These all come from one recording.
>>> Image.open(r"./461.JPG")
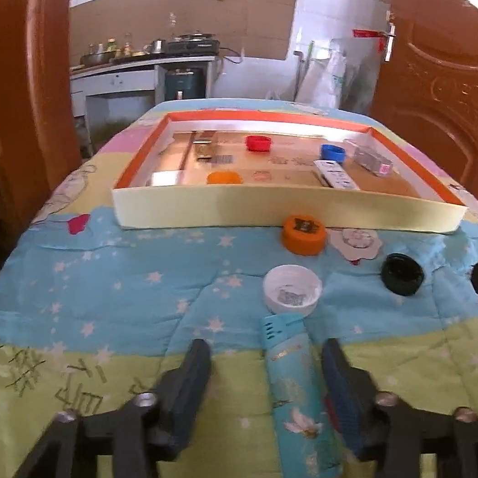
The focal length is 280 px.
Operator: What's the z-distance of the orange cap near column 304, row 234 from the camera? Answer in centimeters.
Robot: 18.1 cm
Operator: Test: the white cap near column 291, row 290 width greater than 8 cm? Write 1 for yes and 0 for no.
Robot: 0
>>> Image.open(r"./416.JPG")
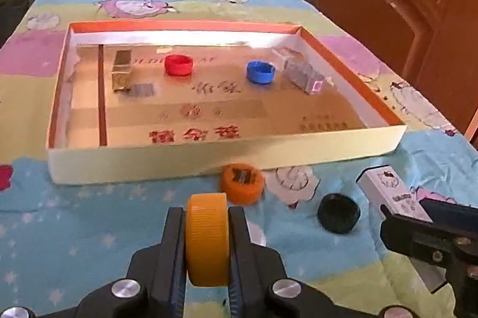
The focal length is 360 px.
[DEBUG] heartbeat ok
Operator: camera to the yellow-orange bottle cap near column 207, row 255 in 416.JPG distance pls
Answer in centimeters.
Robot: 9.7 cm
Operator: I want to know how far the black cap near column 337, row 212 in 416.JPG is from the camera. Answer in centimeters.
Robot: 23.6 cm
